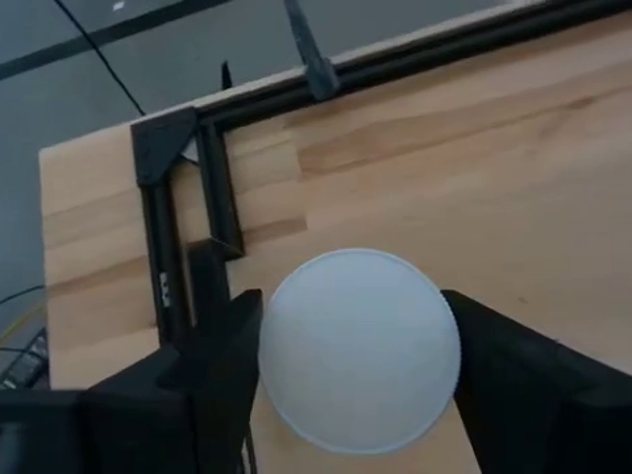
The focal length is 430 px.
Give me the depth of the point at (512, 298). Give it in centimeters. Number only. 30.5
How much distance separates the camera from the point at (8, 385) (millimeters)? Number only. 1240
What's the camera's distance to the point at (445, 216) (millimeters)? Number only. 327
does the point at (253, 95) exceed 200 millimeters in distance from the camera Yep
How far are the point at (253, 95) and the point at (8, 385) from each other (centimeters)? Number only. 134.5
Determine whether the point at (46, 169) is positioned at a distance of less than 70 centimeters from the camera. Yep
